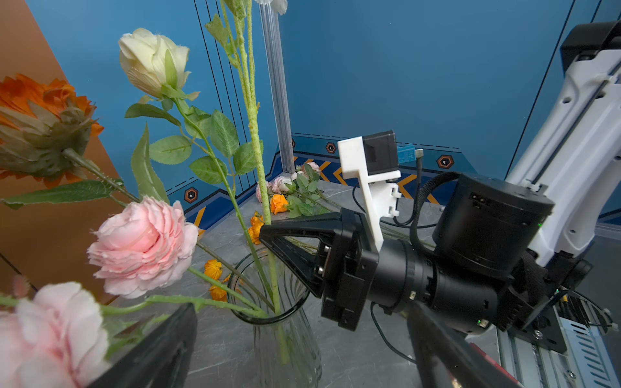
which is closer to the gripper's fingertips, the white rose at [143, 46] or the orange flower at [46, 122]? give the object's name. orange flower
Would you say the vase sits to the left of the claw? Yes
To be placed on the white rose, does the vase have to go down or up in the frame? up
